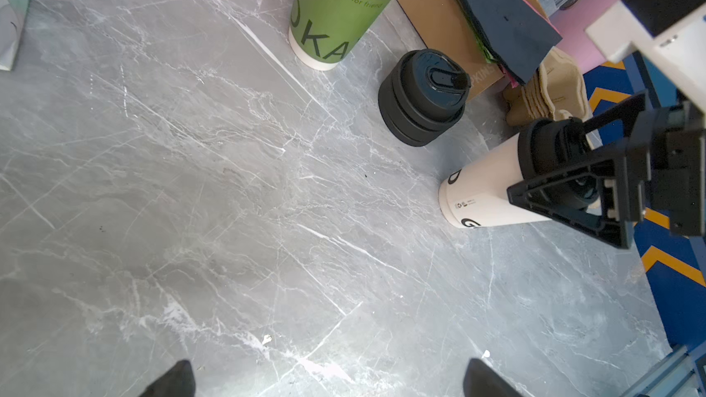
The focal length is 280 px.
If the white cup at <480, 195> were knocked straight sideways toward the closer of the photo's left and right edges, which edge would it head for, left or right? right
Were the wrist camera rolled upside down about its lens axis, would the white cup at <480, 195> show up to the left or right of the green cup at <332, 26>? left
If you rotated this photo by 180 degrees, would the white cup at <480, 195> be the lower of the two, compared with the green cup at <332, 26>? no
